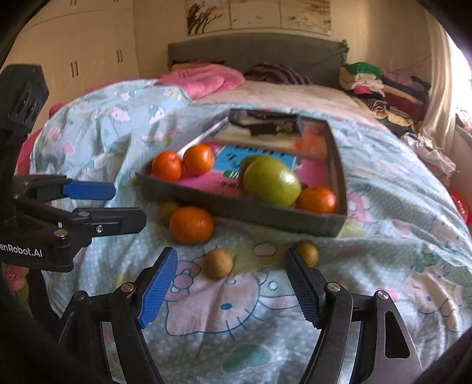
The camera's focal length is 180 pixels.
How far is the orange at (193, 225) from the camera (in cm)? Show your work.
True size ≈ 4.2 cm
Opposite edges: (168, 225), (214, 225)
Size in the image = 214 - 168 = 46 px
Depth = focal length × true size / size in the image = 180 × 4.2 / 46 = 16.4 cm
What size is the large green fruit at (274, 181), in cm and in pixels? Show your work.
True size ≈ 4.9 cm
Opposite edges: (245, 170), (300, 191)
Size in the image = √((300 - 245)² + (191 - 170)²) = 59 px
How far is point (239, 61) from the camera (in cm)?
158.1
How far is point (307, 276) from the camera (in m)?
0.08
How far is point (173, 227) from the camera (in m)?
0.16
